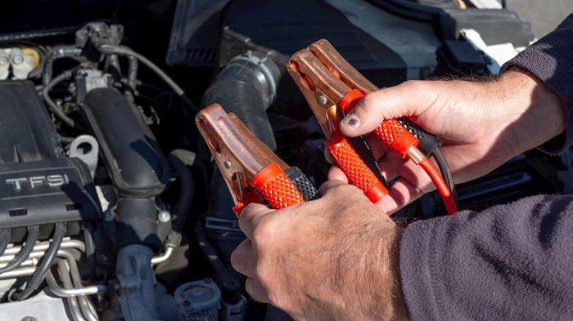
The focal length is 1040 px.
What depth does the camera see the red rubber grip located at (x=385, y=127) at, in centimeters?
Somewhere near 96.2 cm.
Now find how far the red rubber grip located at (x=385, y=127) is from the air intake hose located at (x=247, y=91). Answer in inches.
About 14.2 in apart.
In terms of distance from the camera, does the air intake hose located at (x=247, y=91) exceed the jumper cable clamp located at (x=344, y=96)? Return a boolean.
True
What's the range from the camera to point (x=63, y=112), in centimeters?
Approximately 136.6 cm.
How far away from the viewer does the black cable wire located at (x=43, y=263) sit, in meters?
The camera is 1.085 m from the black cable wire located at (x=43, y=263).
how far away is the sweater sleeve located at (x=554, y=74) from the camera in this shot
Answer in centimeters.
Maybe 103.8 cm.
